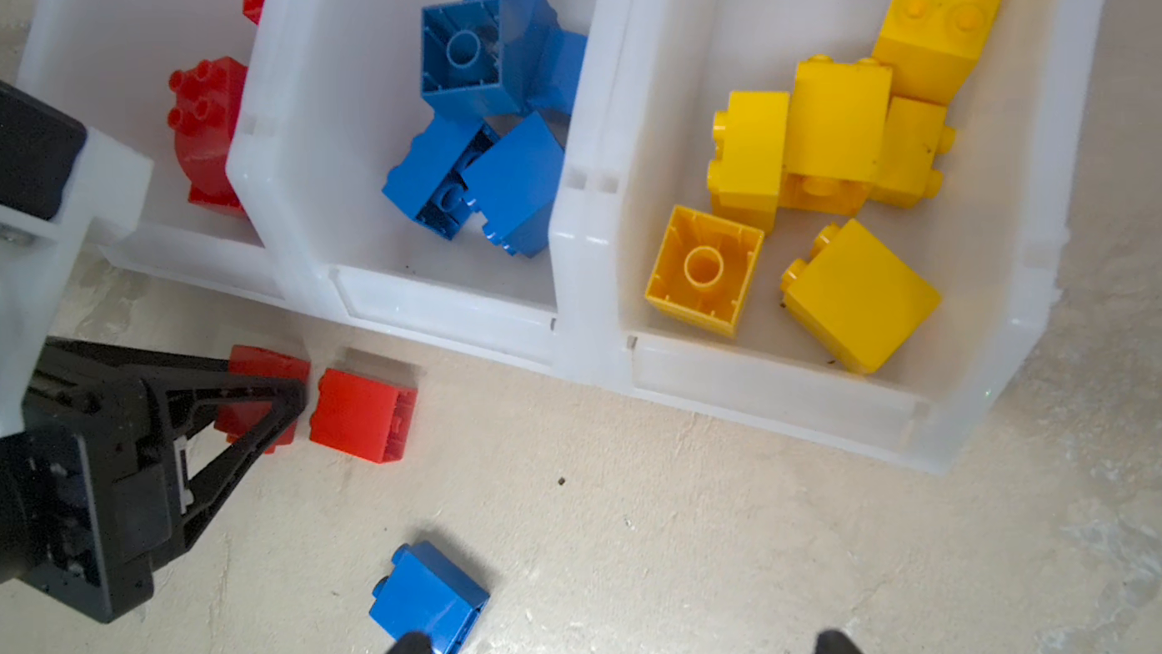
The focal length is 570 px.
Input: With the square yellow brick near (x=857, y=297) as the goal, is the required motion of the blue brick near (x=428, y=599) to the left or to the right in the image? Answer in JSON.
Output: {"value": "right"}
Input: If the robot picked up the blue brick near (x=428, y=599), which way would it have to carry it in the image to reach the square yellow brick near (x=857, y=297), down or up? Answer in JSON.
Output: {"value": "up"}
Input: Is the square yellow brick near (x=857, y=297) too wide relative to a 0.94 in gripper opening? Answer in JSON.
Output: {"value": true}
